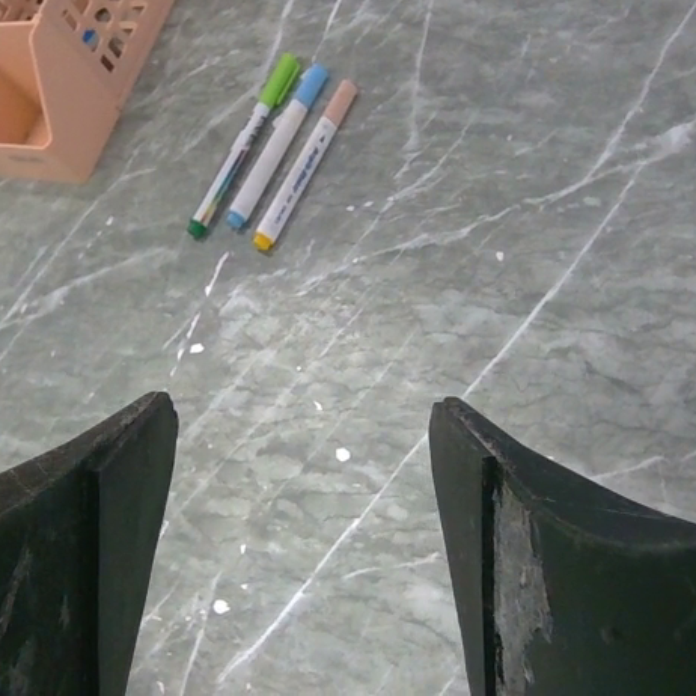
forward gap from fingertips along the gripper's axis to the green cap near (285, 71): 33.0 centimetres
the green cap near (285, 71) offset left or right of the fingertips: Left: 2.3 centimetres
